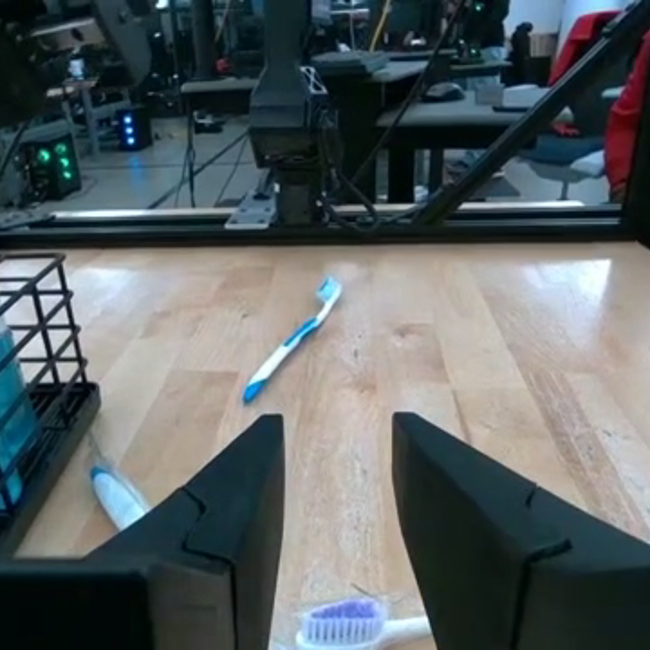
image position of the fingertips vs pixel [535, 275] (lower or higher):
lower
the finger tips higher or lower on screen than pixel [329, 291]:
lower
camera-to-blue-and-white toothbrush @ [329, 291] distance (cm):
51
